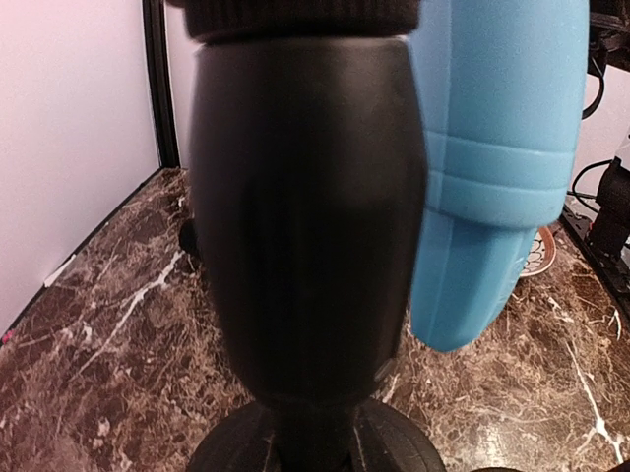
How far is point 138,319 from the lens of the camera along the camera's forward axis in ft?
0.968

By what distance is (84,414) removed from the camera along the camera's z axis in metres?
0.206

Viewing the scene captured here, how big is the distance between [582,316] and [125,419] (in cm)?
47.1

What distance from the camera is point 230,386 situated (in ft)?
0.806

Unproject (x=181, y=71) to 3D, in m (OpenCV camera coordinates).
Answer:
(-0.233, -0.310, 0.548)

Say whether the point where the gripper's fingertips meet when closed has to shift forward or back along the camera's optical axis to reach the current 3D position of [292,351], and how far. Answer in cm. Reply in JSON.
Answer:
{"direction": "back", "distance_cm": 4.2}

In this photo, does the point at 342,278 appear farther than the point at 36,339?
No

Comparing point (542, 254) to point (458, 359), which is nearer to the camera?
point (458, 359)

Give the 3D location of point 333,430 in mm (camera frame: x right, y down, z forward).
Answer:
(6, 42, 66)

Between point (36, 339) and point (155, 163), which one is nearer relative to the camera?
point (36, 339)

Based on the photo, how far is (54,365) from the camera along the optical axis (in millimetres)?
238

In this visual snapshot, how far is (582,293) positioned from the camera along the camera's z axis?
323 millimetres

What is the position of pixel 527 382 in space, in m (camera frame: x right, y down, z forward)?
(0.197, 0.129, 0.238)

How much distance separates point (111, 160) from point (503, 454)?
0.616 meters

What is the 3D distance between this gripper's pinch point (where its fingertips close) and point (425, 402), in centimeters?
18.5

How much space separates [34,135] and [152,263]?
225 mm

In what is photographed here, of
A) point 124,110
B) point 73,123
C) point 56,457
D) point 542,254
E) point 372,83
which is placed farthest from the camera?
point 124,110

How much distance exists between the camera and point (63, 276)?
1.097 ft

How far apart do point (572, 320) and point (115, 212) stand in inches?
24.93

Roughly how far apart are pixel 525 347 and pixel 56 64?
2.068 ft

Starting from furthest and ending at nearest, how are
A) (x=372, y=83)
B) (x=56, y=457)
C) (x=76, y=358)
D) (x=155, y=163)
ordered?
1. (x=155, y=163)
2. (x=76, y=358)
3. (x=56, y=457)
4. (x=372, y=83)

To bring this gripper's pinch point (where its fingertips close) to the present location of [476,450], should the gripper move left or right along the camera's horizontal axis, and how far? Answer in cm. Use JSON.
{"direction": "right", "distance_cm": 12.5}

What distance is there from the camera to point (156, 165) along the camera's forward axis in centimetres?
60.9

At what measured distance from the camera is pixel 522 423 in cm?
20.7

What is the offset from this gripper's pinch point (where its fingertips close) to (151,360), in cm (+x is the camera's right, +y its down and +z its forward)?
(-13.8, 5.2, 16.7)

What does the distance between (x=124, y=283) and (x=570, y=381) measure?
0.470 meters

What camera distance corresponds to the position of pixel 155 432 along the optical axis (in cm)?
20.6
